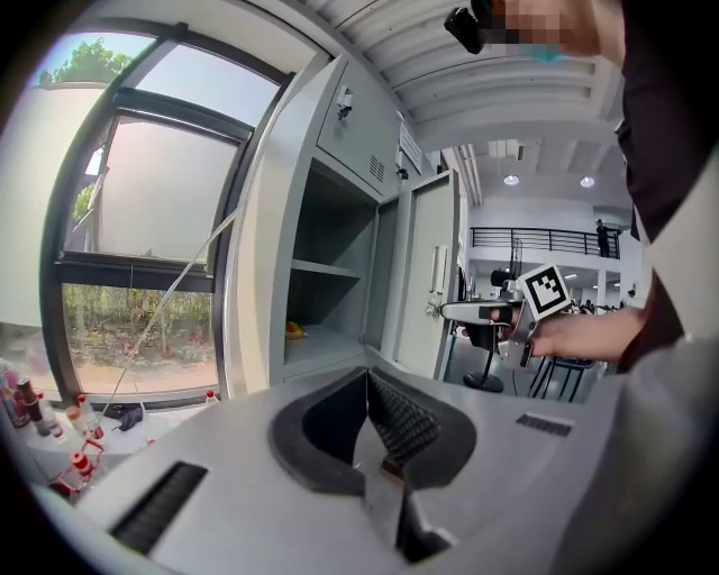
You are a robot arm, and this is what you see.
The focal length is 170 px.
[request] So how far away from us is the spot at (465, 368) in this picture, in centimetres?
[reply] approx. 174 centimeters
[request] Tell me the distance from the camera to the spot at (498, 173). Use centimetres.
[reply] approx. 363 centimeters
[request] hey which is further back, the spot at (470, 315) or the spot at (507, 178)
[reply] the spot at (507, 178)
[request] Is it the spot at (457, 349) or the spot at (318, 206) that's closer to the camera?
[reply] the spot at (318, 206)
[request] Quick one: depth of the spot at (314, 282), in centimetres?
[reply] approx. 67 centimeters
